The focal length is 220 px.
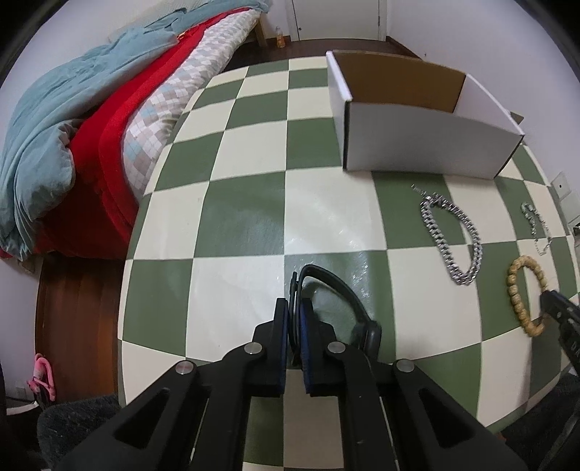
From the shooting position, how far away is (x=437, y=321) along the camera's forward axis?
0.404 ft

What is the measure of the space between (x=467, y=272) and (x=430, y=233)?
4.5 cm

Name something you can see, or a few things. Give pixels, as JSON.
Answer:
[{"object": "thin black band", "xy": [337, 290]}]

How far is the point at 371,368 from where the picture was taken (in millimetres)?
64

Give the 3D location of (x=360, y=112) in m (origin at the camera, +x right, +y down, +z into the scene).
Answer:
(0.045, -0.088, 0.123)

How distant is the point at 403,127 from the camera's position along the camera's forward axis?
12.8 cm

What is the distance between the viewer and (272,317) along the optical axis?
0.142 meters

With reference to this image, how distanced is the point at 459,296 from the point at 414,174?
111 mm

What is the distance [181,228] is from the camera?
0.181 m

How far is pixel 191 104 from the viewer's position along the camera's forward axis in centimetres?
27.7

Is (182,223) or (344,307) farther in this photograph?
(182,223)

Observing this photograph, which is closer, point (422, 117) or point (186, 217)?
point (422, 117)

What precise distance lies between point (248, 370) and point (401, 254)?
128 millimetres

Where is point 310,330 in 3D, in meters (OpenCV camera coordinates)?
(0.008, 0.037, 0.092)

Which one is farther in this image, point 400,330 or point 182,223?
point 182,223

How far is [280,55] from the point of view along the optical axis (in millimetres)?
1259

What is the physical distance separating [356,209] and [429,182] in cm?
7.8

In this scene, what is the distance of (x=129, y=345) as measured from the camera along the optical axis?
5.64 inches
